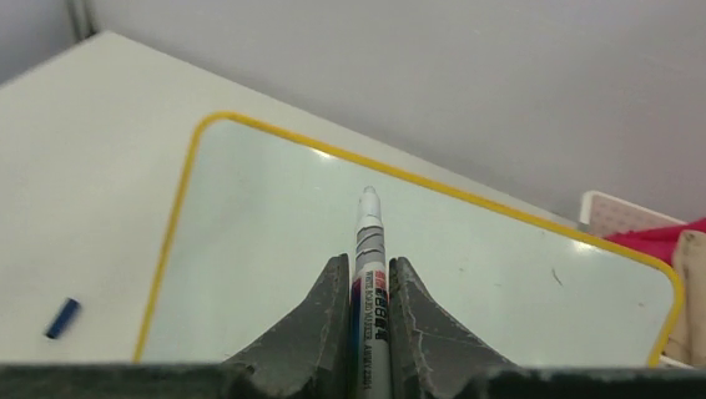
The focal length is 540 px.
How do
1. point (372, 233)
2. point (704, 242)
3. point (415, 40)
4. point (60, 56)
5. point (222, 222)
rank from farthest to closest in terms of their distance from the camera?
point (60, 56)
point (415, 40)
point (704, 242)
point (222, 222)
point (372, 233)

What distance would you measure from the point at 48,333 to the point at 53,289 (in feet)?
0.176

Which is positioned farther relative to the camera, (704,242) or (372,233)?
(704,242)

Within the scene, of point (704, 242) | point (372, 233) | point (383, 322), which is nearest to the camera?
point (383, 322)

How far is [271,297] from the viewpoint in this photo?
386 millimetres

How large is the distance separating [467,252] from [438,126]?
0.406 m

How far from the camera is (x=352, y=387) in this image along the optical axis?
0.345 feet

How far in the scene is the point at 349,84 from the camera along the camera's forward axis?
756 millimetres

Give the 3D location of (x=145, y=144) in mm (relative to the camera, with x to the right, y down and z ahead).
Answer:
(-268, -72, 710)

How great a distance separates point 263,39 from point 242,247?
468 mm

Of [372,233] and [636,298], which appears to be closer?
[372,233]

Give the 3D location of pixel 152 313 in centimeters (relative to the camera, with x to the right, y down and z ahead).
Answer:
(-14.9, 8.5, 40.6)

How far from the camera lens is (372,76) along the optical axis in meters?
0.733

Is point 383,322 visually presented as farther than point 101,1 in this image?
No

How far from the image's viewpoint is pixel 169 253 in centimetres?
39.7

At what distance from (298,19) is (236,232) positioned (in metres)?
0.430

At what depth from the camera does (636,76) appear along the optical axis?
584 millimetres

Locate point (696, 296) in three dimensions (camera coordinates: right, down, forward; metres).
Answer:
(0.337, 0.095, 0.509)

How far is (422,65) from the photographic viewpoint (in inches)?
27.18

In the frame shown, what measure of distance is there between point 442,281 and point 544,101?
1.242ft

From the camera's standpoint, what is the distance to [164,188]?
0.660 metres

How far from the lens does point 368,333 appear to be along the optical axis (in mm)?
117

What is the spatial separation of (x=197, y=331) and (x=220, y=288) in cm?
3.8
